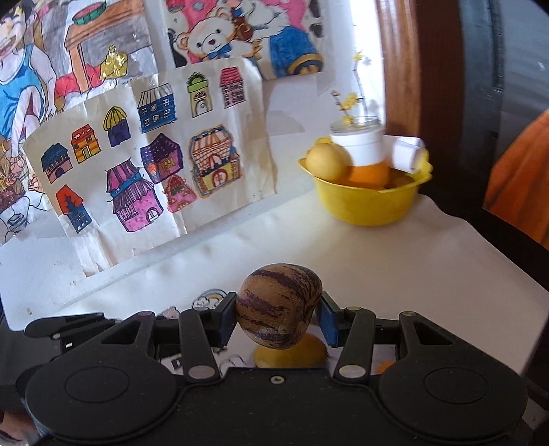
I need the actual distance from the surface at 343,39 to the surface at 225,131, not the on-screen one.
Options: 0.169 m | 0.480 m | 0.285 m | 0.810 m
0.285 m
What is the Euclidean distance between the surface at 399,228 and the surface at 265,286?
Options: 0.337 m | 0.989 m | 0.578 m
0.337 m
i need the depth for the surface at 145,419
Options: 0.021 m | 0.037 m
0.037 m
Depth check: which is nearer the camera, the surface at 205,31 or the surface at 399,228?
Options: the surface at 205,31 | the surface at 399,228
the surface at 205,31
